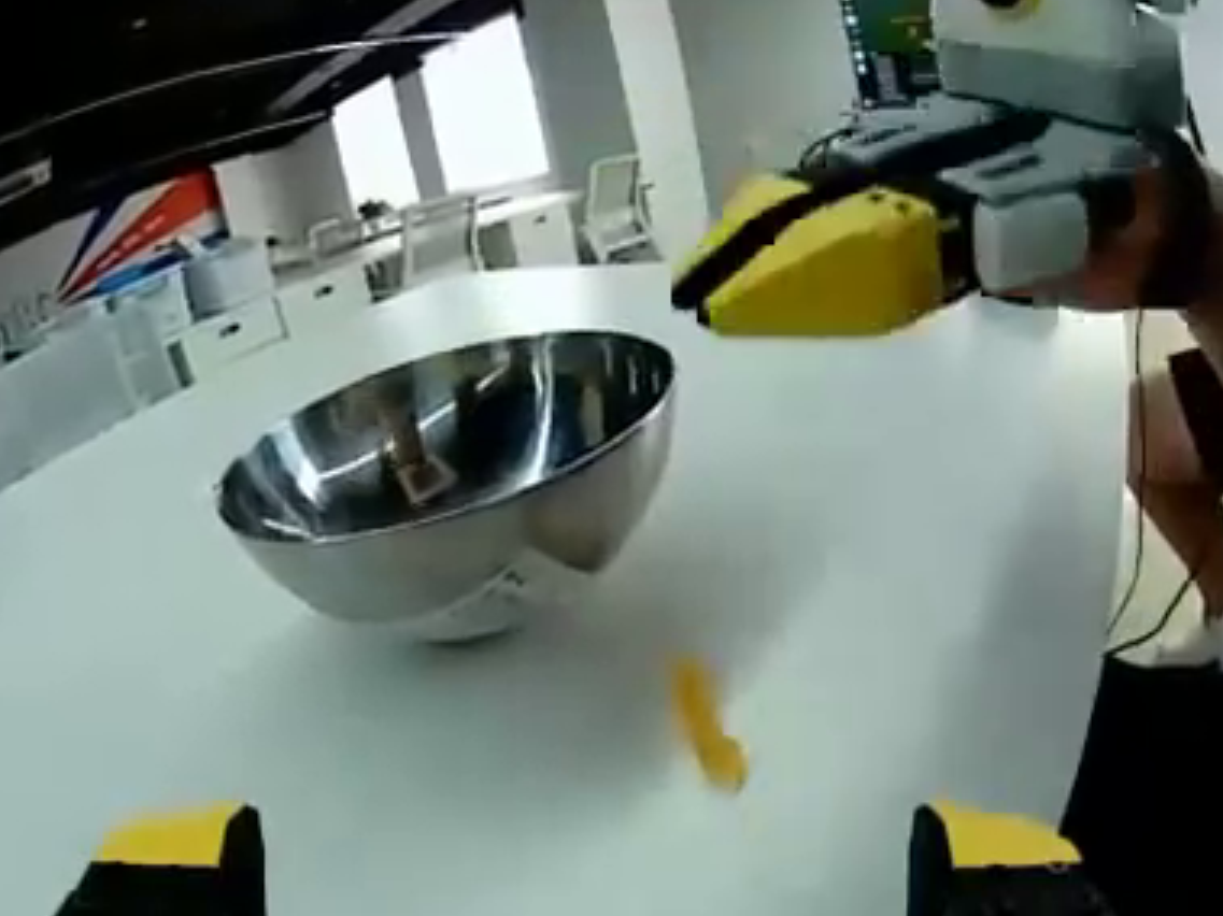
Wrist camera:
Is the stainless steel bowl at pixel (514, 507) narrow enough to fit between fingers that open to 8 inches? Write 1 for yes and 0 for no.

1

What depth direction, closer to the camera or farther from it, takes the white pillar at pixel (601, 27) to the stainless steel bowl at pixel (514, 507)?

Closer

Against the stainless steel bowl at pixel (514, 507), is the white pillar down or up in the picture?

Up

